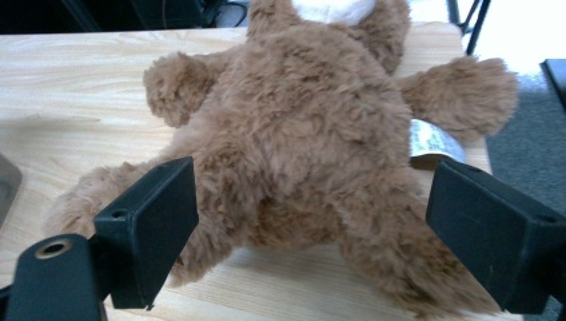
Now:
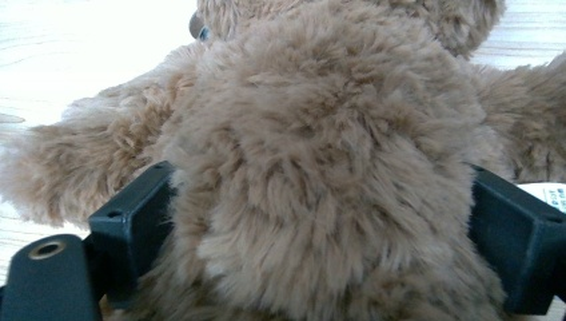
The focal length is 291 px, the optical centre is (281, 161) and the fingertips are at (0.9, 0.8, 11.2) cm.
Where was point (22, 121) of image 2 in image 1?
[98, 120]
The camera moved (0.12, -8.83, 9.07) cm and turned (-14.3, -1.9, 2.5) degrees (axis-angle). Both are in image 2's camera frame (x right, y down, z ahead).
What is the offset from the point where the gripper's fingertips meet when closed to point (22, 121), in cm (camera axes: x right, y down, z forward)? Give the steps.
In image 1: (98, 120)
Lens distortion: small
Without the rotation = (98, 120) rotated by (14.3, 1.9, -2.5) degrees = (97, 52)
Parallax in x = 97 − 22 = 75 px
Pixels from centre = 97 − 281 = -184 px
Depth = (focal length × move right − pixels from centre × move ahead) ÷ parallax = (291 × 0.12 − (-184) × 9.07) ÷ 75 = (34.92 − (-1668.88)) ÷ 75 = 1703.8 ÷ 75 = 22.7 cm
Right of the camera ≈ -20.5 cm
Down from the camera ≈ -3.2 cm
Offset = (right, down, depth) − fingertips = (-20.5, -3.2, 22.7) − (0.9, 0.8, 11.2) = (-21.4, -4.0, 11.5) cm
If I closed now, would that point be between the fingertips? no
